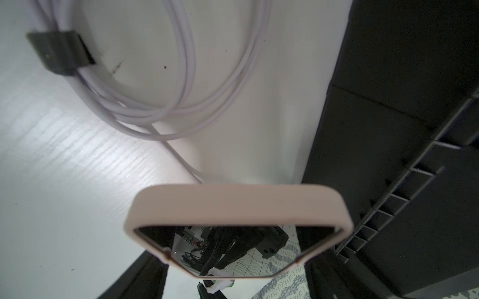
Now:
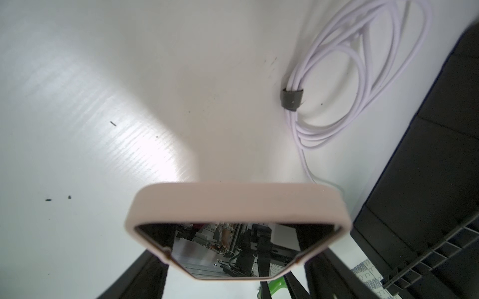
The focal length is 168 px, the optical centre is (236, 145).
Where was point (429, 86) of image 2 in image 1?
[338, 43]
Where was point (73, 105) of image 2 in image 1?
out of view
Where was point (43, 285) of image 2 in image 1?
out of view
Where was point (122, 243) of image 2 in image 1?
out of view
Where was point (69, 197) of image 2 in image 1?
out of view
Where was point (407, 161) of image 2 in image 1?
[327, 138]
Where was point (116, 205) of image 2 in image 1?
out of view
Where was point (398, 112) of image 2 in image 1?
[304, 77]
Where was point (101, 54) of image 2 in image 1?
out of view
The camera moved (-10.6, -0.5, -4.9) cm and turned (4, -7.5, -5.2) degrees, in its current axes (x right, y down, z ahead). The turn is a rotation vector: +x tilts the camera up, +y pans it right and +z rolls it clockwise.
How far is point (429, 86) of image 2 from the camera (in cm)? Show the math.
In image 1: (338, 43)
Lens distortion: small, but non-square pixels can throw off triangulation
Depth by eye: about 20.0 cm
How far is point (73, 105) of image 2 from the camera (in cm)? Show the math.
In image 1: out of view, so can't triangulate
Depth by eye: about 9.4 cm
